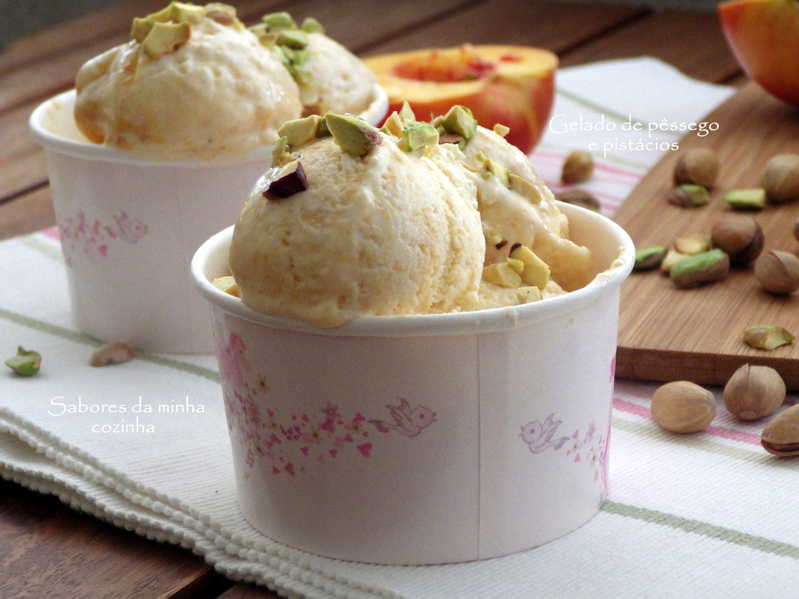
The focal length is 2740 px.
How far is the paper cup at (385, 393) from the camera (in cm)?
60.3
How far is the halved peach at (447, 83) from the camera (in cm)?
85.0
